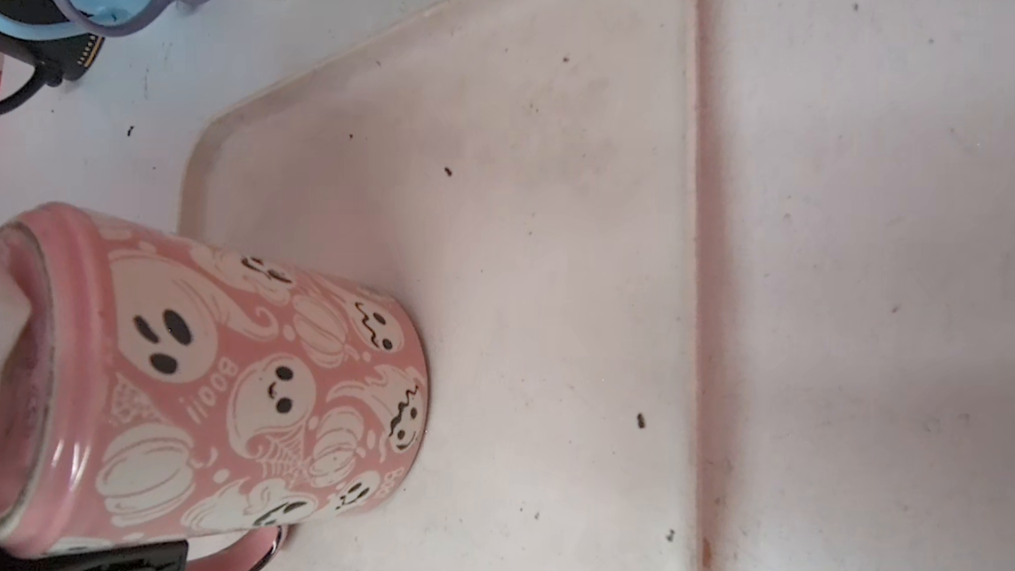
In a per-half count of items, which half's total, right or left, does the pink mug add to?
Answer: left
In which direction, left or right, would the pink mug travel across the frame if it were taken away from the middle?
Answer: left
